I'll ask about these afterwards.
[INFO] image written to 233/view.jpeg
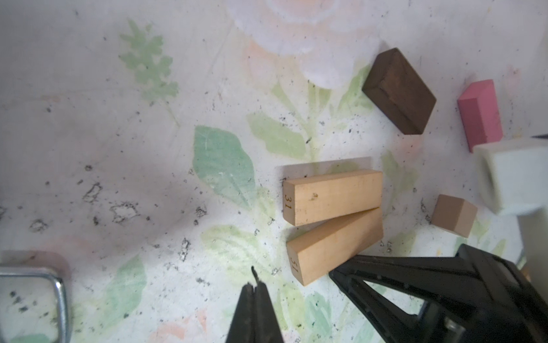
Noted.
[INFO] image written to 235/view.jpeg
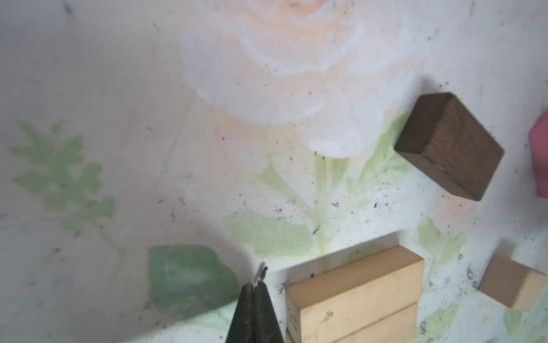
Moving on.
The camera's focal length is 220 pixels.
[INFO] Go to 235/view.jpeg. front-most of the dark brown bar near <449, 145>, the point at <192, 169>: The point at <192, 169>.
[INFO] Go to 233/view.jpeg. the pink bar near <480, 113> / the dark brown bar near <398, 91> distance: 4.5in.
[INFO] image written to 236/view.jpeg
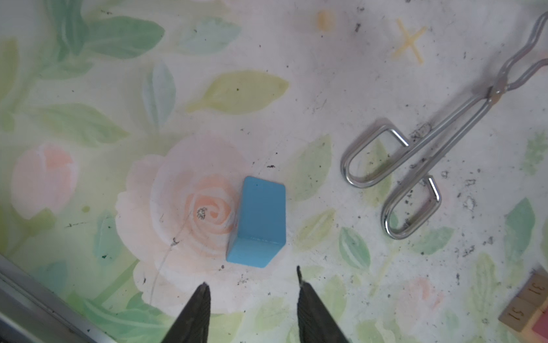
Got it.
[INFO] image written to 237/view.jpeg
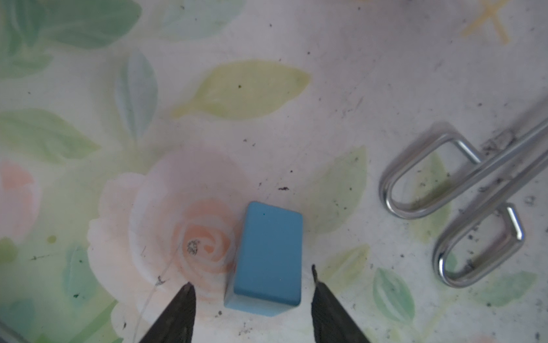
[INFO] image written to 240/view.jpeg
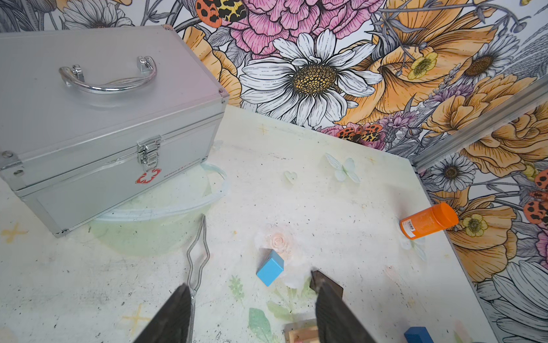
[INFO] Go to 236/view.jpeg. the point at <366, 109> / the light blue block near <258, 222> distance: 4.1in.
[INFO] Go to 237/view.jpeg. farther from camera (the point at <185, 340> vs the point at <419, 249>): The point at <419, 249>.
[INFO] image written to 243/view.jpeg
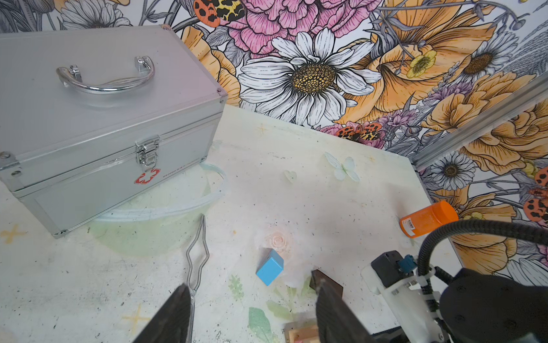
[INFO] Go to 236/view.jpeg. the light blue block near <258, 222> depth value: 5.0in.
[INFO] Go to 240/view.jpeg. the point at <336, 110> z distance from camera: 24.8in.
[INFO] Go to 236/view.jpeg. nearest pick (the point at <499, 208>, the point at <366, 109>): The point at <366, 109>.
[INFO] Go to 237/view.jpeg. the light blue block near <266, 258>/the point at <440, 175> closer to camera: The light blue block near <266, 258>.
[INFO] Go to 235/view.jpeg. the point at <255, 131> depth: 3.4in.
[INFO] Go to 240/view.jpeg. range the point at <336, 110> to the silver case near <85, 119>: 22.4in.
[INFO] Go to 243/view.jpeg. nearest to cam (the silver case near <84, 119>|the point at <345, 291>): The silver case near <84, 119>.
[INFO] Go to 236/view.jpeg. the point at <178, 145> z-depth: 5.2in.
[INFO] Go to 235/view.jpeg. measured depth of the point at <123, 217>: 2.9in.
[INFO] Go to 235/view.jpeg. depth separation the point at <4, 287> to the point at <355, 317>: 1.9in.
